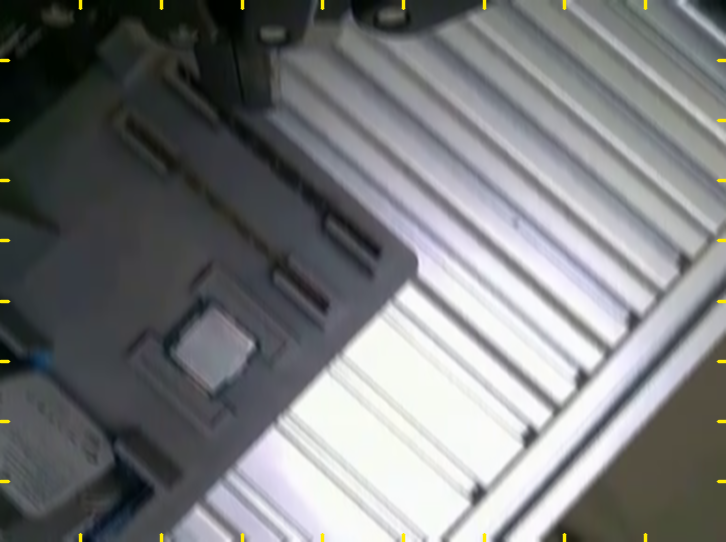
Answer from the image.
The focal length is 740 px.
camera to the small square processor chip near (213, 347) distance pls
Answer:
roughly 35.9 cm
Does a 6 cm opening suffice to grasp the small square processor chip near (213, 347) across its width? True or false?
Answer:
true
